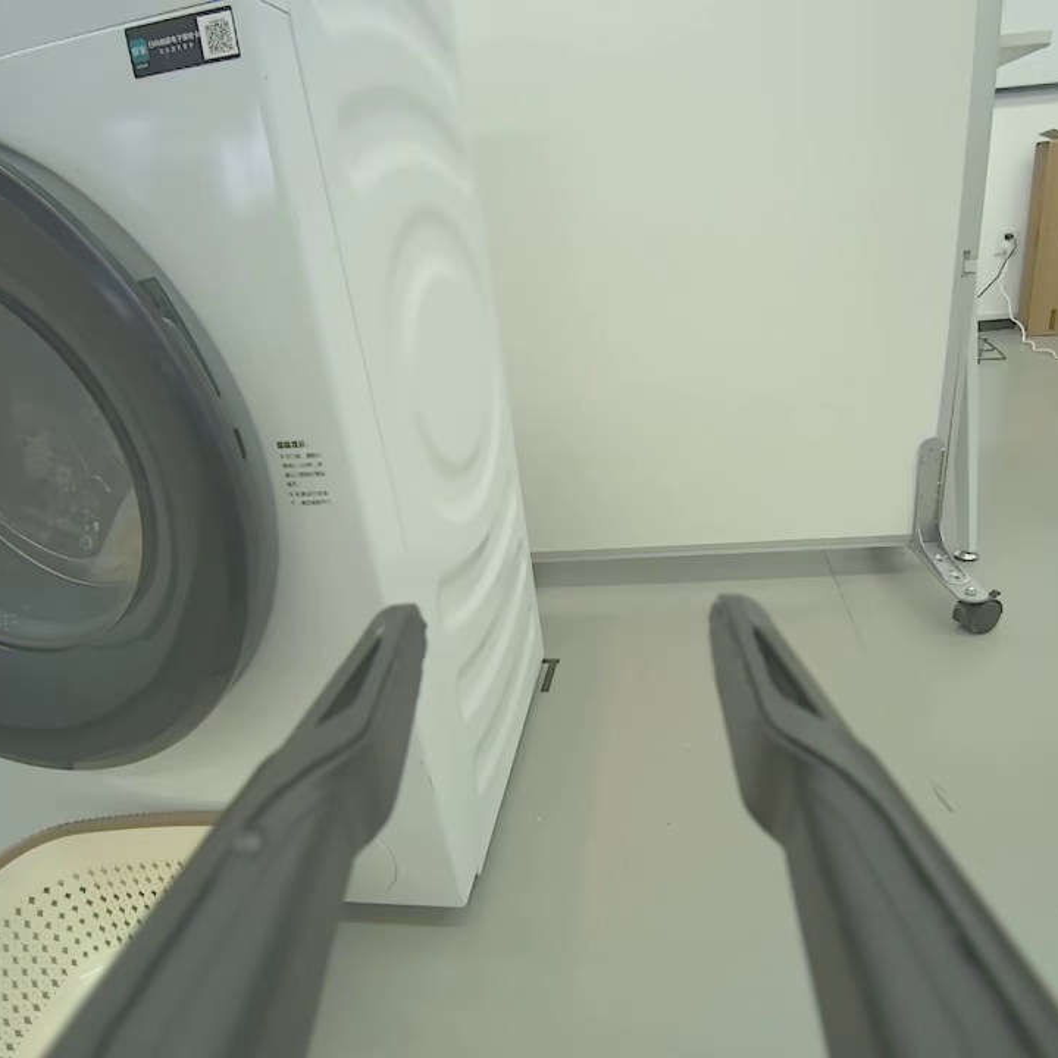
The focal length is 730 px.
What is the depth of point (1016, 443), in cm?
165.9
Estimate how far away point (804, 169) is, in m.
0.941
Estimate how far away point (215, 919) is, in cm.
6.6
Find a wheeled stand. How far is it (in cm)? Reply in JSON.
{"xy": [974, 612], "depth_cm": 97.2}
